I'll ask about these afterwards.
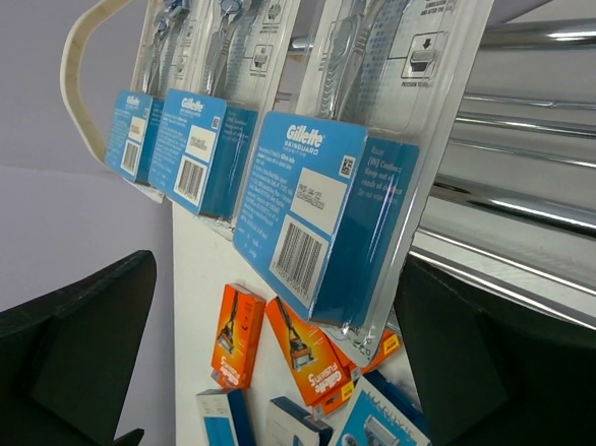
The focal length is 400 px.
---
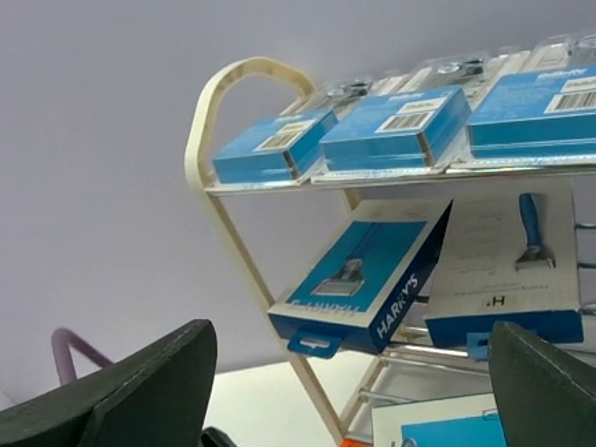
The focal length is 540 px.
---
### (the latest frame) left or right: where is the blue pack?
right

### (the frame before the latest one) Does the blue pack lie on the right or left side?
left

